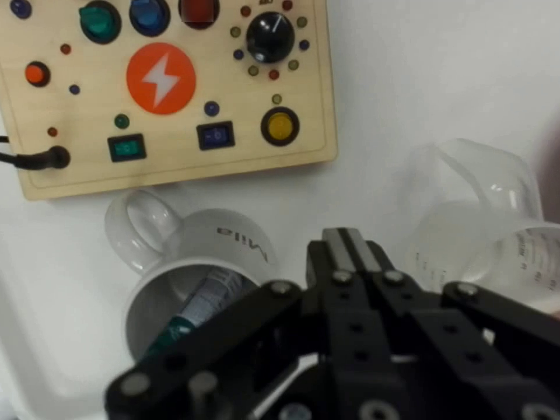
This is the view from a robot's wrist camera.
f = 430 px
(1) Quick one: depth of the spot at pixel (28,202)?
Solution: I'd estimate 28.8 cm.
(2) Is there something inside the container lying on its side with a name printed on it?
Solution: Yes, an object with a dark green end is inside it.
(3) What's farther from the viewpoint: the white mug located at (231,233) or the spot at pixel (303,195)?
Solution: Farther: the spot at pixel (303,195)
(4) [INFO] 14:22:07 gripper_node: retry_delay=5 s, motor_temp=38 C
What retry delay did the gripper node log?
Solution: The gripper node logged a retry delay of 5 s.
(5) which one is more distant the spot at pixel (398,166) or the black dial located at (269,37)
Solution: The spot at pixel (398,166) is more distant.
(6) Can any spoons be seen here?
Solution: No, none are visible.
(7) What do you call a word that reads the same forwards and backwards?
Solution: A palindrome
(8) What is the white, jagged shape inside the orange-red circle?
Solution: A lightning bolt
